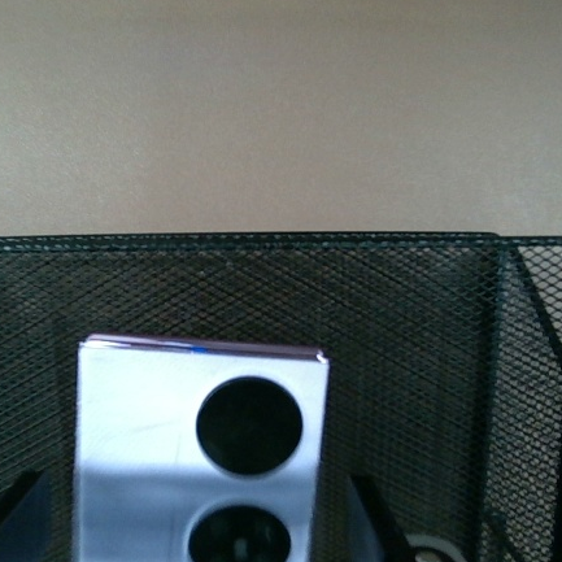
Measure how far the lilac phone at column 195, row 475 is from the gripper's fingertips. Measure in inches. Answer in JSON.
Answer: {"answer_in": 0.7}
